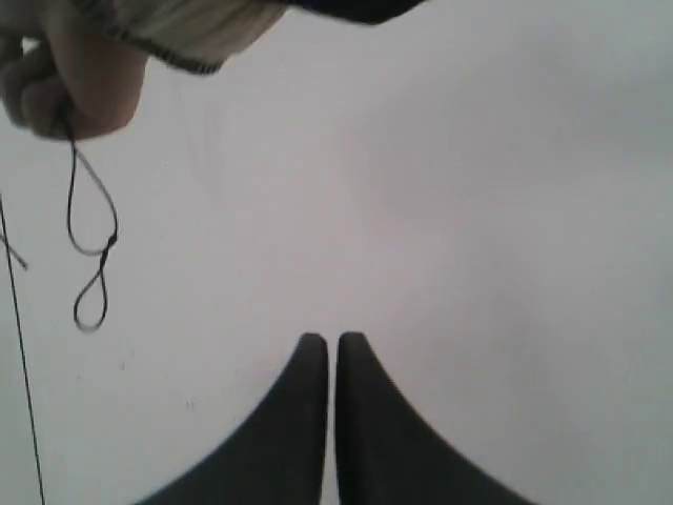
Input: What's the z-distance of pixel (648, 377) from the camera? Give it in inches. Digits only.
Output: 23.8
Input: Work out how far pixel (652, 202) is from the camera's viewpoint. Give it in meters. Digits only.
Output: 0.605
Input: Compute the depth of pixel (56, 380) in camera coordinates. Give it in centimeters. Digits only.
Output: 82.3
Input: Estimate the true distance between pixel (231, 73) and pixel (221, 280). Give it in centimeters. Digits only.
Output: 29.7
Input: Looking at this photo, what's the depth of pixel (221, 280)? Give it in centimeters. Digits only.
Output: 74.6
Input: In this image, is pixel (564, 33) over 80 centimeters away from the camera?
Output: Nope.
